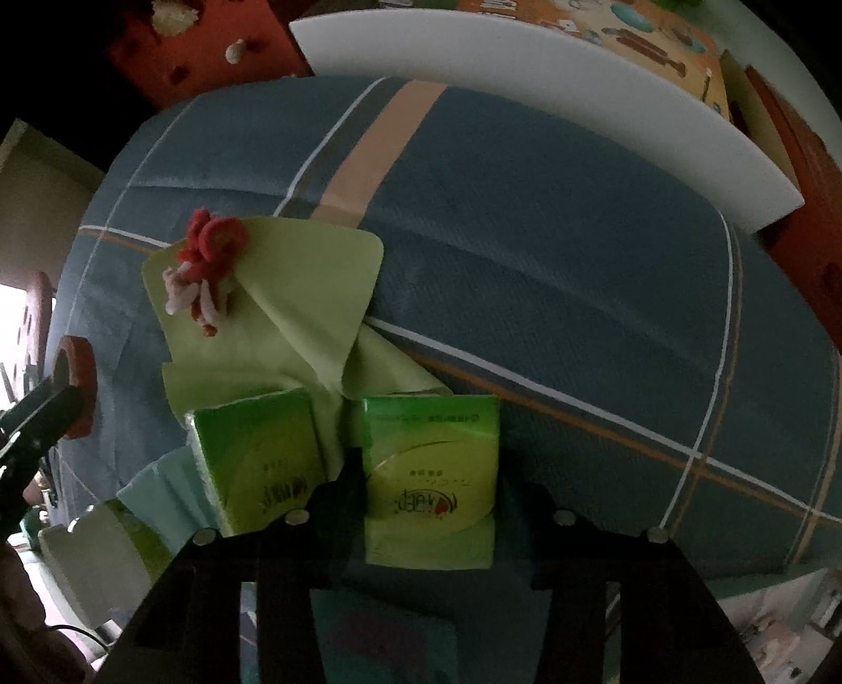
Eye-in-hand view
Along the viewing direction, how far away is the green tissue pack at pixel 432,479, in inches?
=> roughly 4.0 inches
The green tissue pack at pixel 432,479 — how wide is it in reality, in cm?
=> roughly 4.3 centimeters
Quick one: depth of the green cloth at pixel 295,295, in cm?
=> roughly 12.5 centimeters
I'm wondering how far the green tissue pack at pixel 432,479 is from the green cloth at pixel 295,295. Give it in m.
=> roughly 0.091 meters
